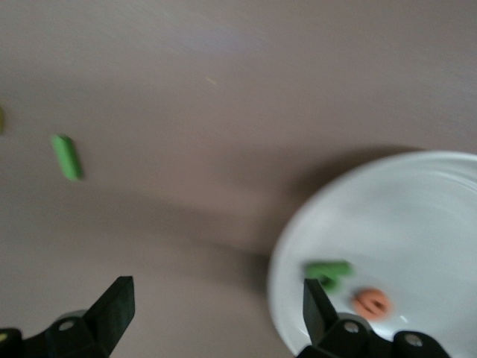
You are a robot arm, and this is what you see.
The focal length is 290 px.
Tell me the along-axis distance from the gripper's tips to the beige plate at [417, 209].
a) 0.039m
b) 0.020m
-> a
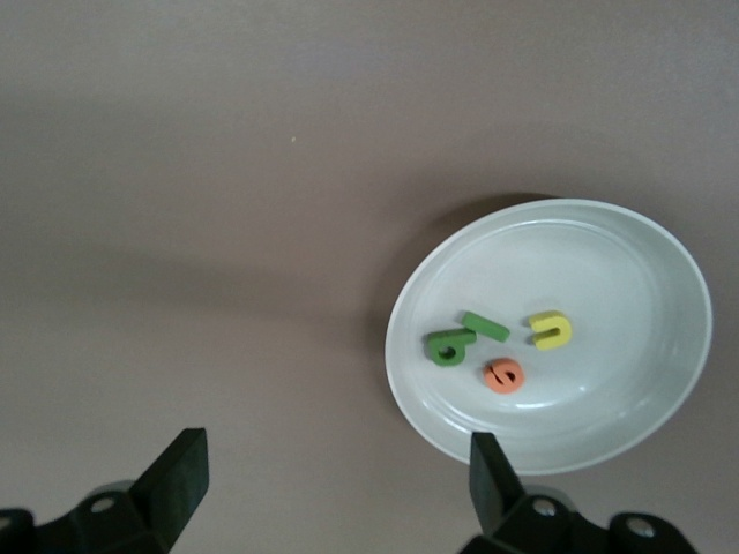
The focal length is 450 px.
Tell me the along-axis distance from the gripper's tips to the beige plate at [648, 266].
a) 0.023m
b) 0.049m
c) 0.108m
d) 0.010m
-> c
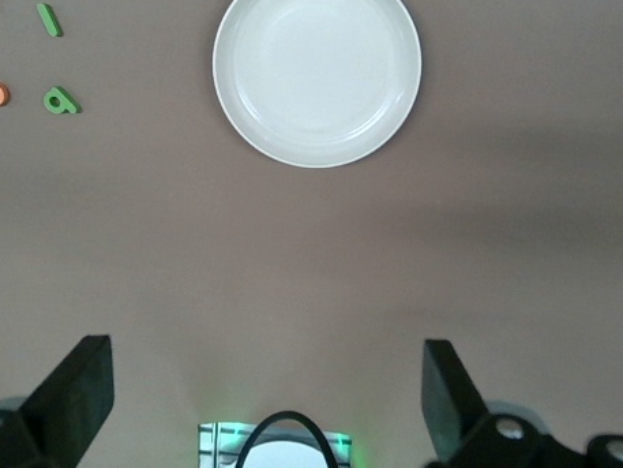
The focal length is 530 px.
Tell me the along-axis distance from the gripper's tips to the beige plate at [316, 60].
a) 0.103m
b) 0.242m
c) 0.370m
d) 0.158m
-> c
